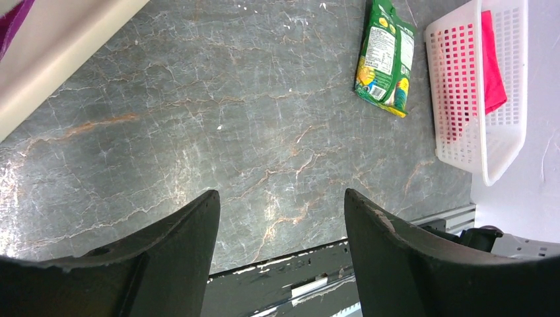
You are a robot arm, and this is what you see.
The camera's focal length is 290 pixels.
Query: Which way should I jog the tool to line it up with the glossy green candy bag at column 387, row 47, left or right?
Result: right
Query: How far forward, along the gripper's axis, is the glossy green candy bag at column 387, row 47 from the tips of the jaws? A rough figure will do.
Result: approximately 12 in
